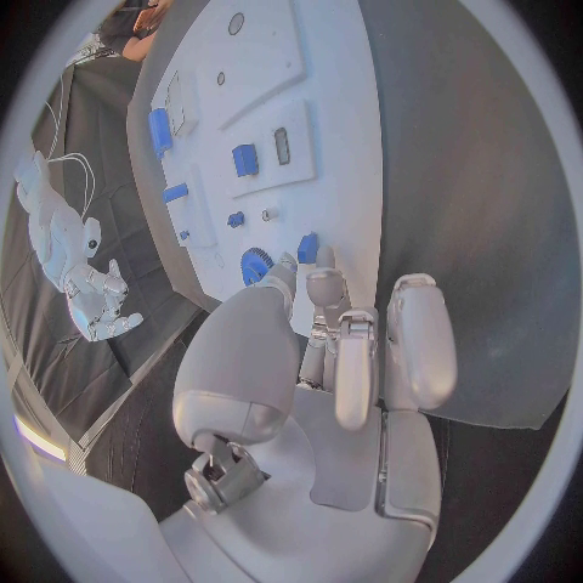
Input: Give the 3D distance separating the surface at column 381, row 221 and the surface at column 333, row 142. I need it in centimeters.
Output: 6.0 cm
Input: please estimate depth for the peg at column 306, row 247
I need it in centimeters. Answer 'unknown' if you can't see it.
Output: 13.6 cm
